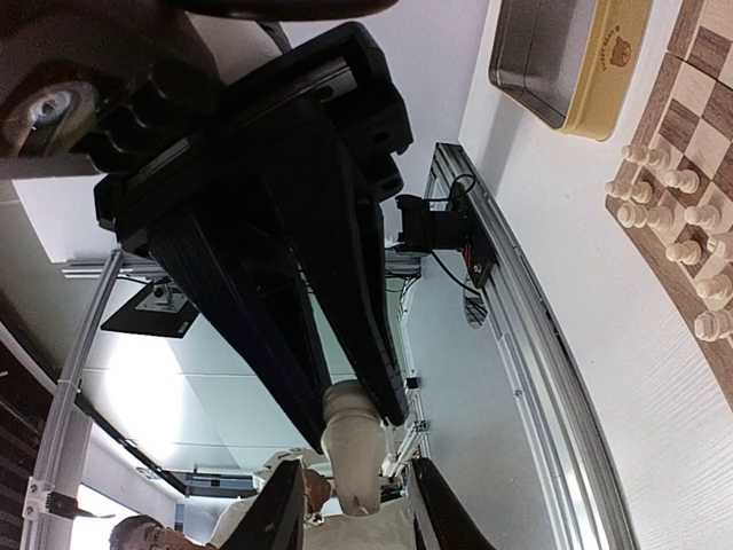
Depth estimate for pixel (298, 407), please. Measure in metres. 0.099 m
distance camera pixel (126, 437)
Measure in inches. 107.1 in
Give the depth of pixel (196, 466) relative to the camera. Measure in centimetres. 333.3 cm
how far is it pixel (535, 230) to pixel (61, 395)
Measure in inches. 32.4 in
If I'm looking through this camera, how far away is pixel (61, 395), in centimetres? 56.2 cm
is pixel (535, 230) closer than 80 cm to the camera yes
